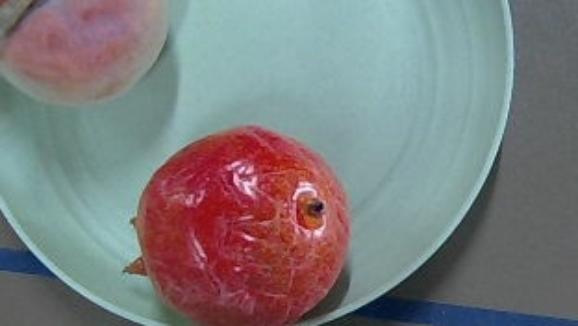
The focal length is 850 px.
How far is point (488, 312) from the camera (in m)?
0.375
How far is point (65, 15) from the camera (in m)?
0.317
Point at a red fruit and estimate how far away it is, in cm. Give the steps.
Location: (239, 221)
Endpoints: (148, 182), (338, 277)
Size in the image = √((338 - 148)² + (277 - 182)²) = 212 px
Actual size ≈ 7.8 cm
Depth = focal length × actual size / size in the image = 850 × 7.8 / 212 = 31.3 cm
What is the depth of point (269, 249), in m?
0.306
